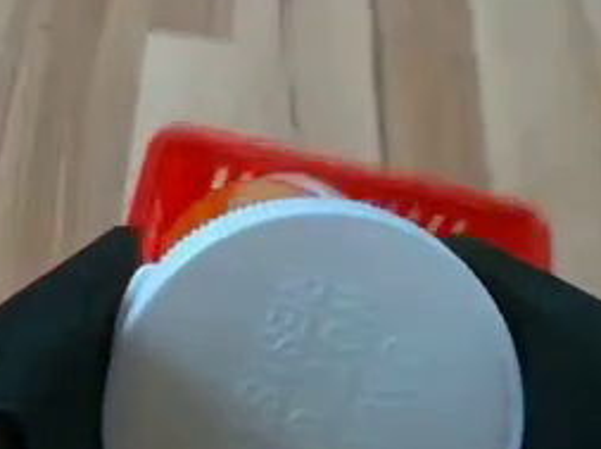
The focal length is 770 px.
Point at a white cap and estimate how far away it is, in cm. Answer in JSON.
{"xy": [314, 405], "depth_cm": 7.9}
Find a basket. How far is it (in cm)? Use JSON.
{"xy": [198, 157], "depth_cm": 20.7}
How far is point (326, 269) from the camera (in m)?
0.079
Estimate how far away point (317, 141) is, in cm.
28.1
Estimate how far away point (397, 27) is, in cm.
31.1
